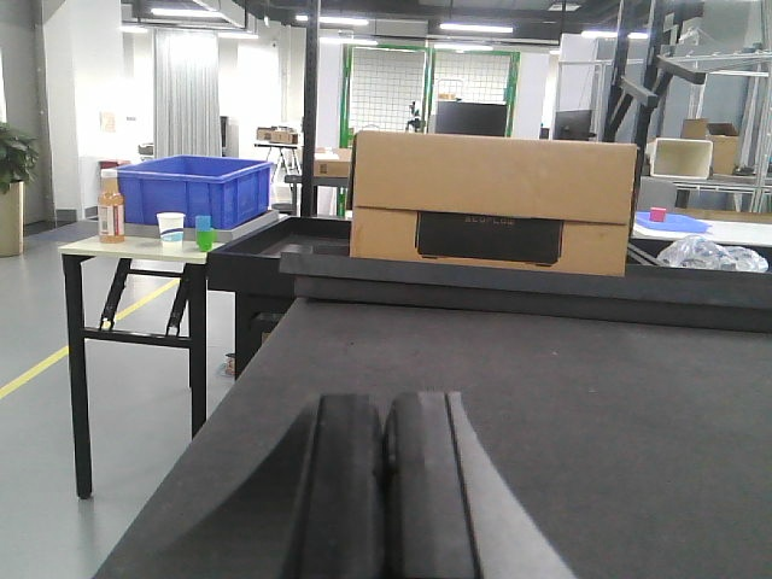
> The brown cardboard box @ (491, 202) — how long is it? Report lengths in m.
roughly 0.47 m
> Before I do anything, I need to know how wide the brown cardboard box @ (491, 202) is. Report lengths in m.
roughly 0.22 m
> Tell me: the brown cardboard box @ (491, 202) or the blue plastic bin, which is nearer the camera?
the brown cardboard box
